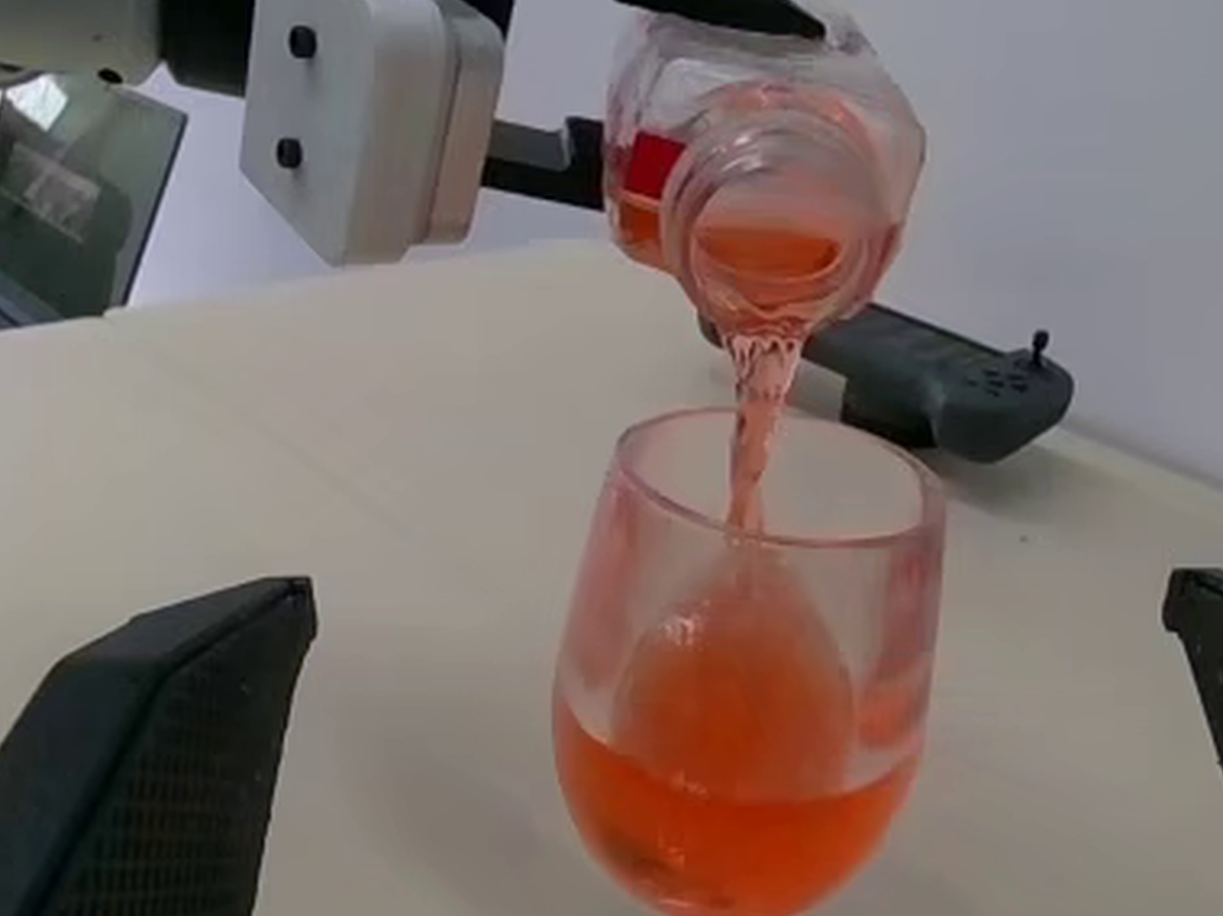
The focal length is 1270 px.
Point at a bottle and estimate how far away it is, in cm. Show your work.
Pixel: (766, 156)
Edges: (605, 174), (918, 174)
Size in pixels = 918 − 605 = 313 px
Physical size ≈ 5.7 cm
Depth = focal length × physical size ÷ size in pixels = 1270 × 5.7 ÷ 313 = 23.1 cm
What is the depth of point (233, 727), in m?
0.084
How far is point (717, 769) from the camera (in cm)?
20.3
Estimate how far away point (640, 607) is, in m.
0.208
